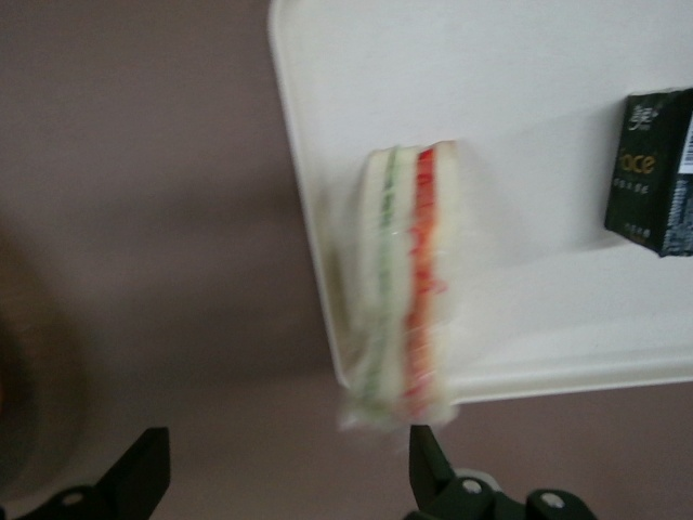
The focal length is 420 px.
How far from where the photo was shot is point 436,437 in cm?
30.6

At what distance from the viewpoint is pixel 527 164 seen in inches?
9.32

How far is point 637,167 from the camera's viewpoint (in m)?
0.209

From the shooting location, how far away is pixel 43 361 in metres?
0.308

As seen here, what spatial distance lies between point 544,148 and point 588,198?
0.131 feet

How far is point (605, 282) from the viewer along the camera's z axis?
256 mm

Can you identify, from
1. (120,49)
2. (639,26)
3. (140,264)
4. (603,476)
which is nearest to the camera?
(639,26)

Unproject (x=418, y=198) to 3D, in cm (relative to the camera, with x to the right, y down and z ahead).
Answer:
(3.0, -2.9, 18.2)

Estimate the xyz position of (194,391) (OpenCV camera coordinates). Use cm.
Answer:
(-11.4, 9.3, 30.8)

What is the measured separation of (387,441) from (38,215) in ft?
0.935

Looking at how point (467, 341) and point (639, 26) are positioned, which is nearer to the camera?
point (639, 26)

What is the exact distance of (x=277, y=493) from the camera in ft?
1.100

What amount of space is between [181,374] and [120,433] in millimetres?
80

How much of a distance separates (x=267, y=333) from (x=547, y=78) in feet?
0.744

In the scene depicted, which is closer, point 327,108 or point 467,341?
point 327,108

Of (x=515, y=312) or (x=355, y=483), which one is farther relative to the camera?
(x=355, y=483)

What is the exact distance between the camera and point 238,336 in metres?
0.291

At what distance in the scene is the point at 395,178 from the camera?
0.189m

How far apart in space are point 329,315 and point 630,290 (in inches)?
7.40

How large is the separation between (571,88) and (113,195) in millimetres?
275

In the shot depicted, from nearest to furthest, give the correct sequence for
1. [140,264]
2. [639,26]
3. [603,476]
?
[639,26] → [140,264] → [603,476]

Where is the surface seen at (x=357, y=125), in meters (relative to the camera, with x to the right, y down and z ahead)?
(0.005, -0.079, 0.237)

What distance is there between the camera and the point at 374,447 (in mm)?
313
